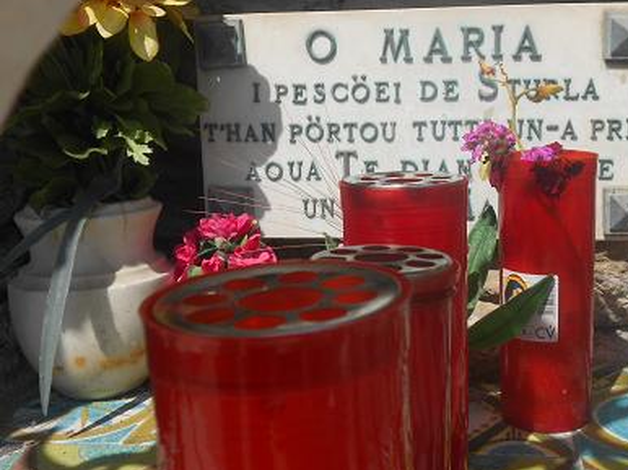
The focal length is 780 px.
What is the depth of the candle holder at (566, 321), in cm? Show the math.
Endpoints: (566, 148), (560, 433)
True size: about 21.9 cm
Size in pixels = sqrt((566 - 560)^2 + (433 - 148)^2) = 285 px
Depth = focal length * true size / size in pixels = 780 * 21.9 / 285 = 59.9 cm
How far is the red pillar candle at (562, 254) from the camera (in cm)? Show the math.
Endpoints: (564, 148), (564, 432)
True size: about 21.9 cm
Size in pixels = 432 - 148 = 284 px
Depth = focal length * true size / size in pixels = 780 * 21.9 / 284 = 60.1 cm
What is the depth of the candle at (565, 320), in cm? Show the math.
Endpoints: (565, 149), (560, 432)
True size: about 21.8 cm
Size in pixels = sqrt((565 - 560)^2 + (432 - 149)^2) = 283 px
Depth = focal length * true size / size in pixels = 780 * 21.8 / 283 = 60.1 cm
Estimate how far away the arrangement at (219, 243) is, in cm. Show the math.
Endpoints: (173, 272), (276, 253)
True size: about 8.0 cm
Size in pixels = sqrt((276 - 173)^2 + (272 - 253)^2) = 105 px
Depth = focal length * true size / size in pixels = 780 * 8.0 / 105 = 59.4 cm
